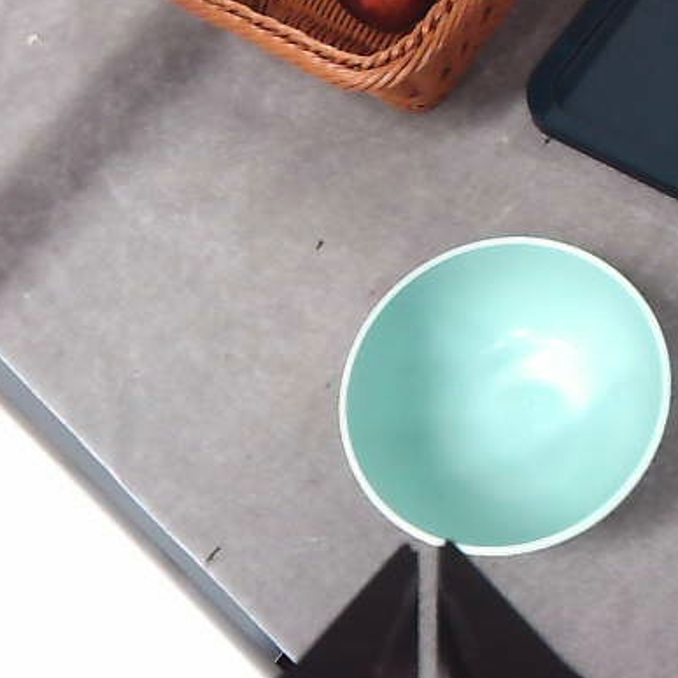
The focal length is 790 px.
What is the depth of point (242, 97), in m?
0.452
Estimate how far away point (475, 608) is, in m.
0.098
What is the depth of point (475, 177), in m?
0.382
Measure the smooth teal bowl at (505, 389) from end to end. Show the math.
Physical span ≈ 12.0 cm
Opposite edges: (340, 395), (668, 395)
Apparent span = 668 − 340 = 328 px
